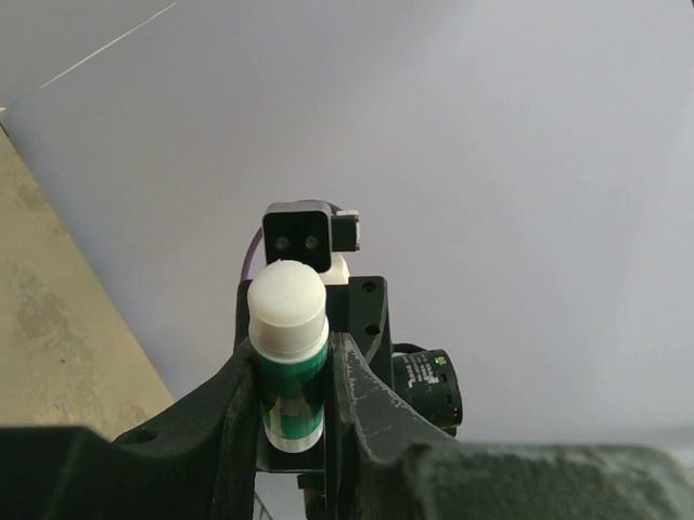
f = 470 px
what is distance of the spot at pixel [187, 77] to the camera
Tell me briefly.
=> Seen from the camera, the spot at pixel [187, 77] lies at a depth of 68.0 cm.
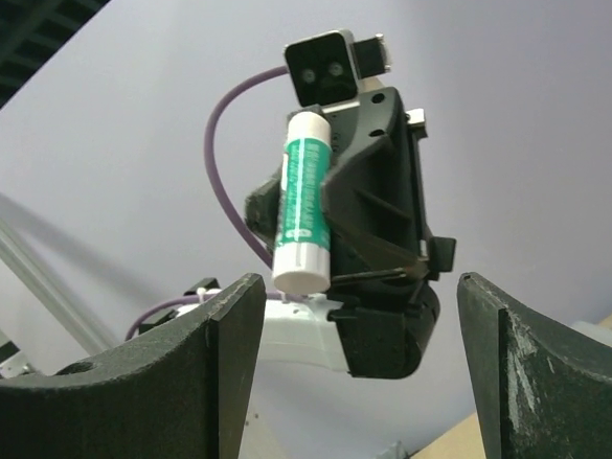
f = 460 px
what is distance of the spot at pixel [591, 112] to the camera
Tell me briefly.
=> Seen from the camera, the spot at pixel [591, 112] lies at a depth of 65.6 cm.
